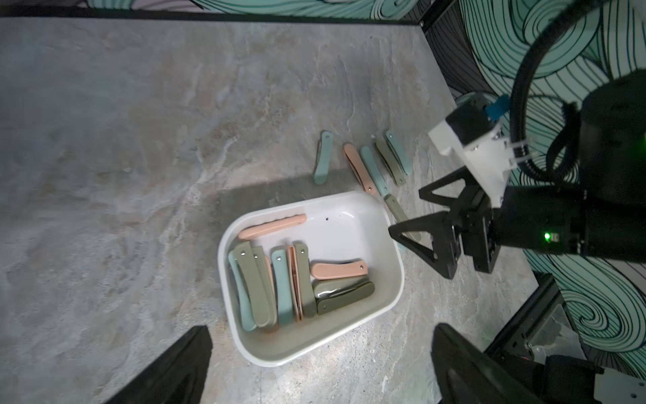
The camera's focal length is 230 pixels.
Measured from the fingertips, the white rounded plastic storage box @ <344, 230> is 11.6 inches away.
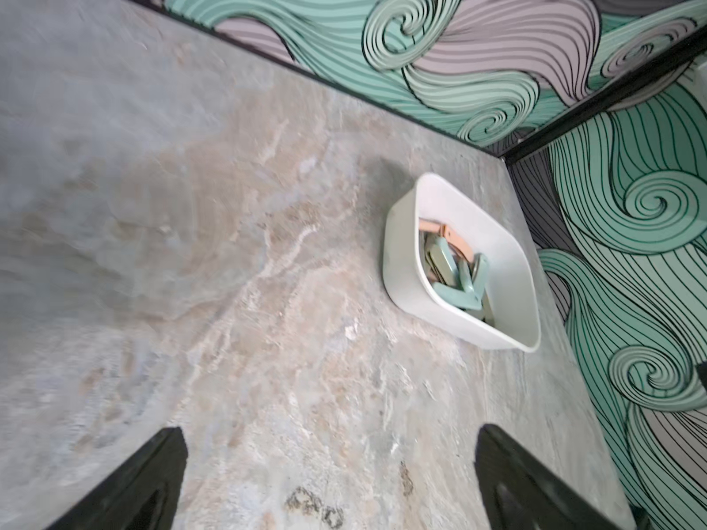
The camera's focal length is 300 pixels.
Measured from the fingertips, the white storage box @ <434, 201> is 14.4 inches away.
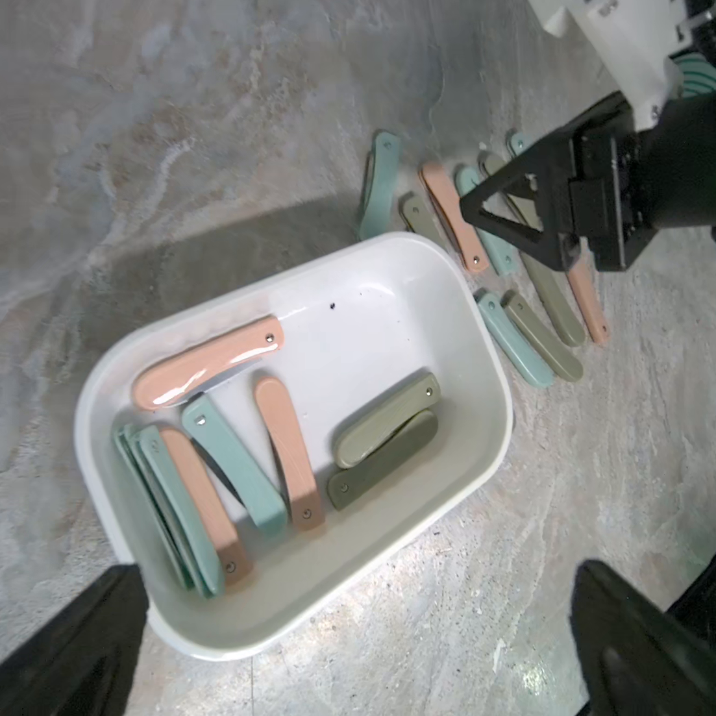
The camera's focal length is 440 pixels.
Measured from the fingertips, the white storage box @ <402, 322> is 10.4 inches away.
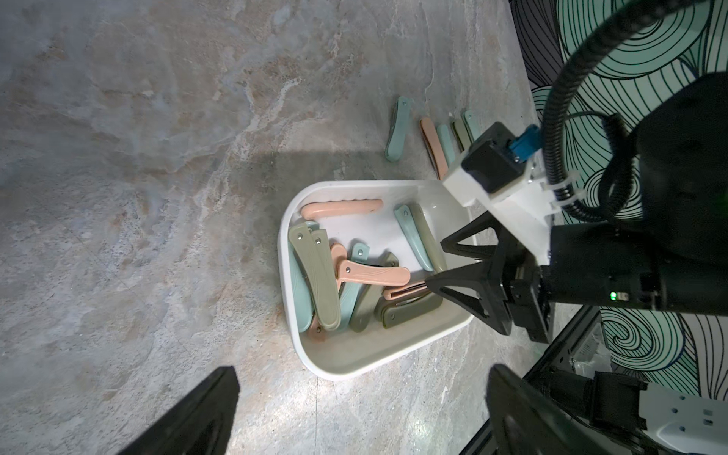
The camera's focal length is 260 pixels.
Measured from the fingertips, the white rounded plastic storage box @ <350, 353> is 6.6 inches away.
